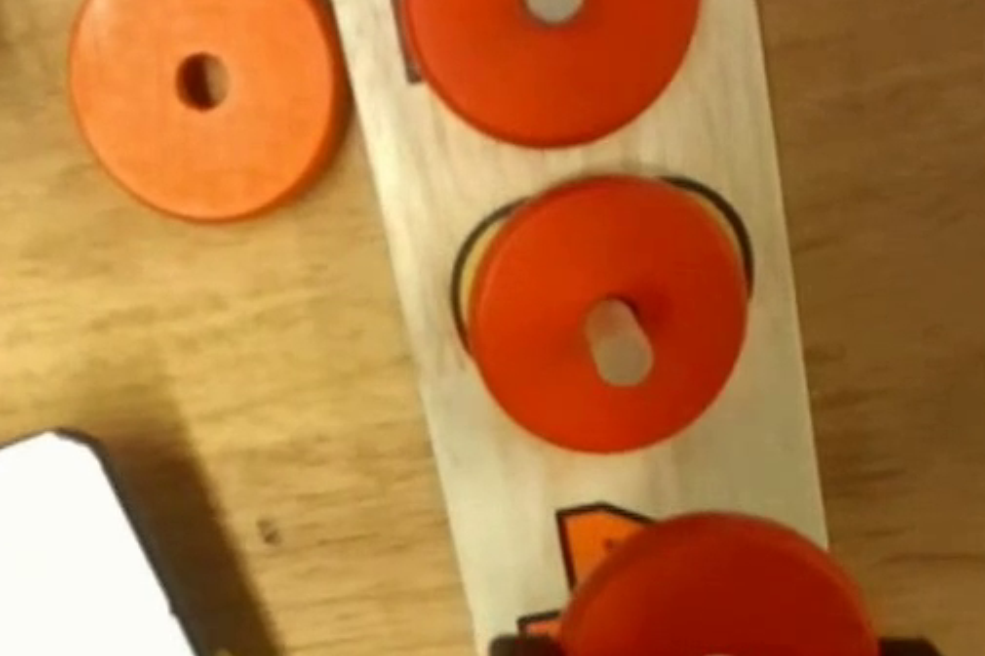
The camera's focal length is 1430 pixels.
Q1. Planning a pinch grasp on the red disc at column 613, row 239: how wide is it?
A1. 1.5 in

Q2. whats closer to the camera the red disc at column 613, row 239 or the red-orange disc at column 716, row 586
A2. The red-orange disc

Q3. depth of the orange disc at column 205, row 49
A3. 7.4 in

